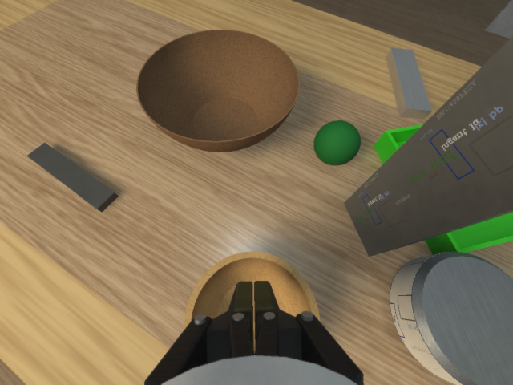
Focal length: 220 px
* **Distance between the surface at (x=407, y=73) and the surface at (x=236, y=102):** 21.6 cm
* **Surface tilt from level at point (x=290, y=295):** 58°
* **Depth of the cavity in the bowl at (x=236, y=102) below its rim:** 5.4 cm
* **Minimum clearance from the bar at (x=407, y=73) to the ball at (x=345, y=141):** 8.7 cm
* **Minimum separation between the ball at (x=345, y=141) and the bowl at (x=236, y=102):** 3.5 cm
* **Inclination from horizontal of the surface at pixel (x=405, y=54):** 0°
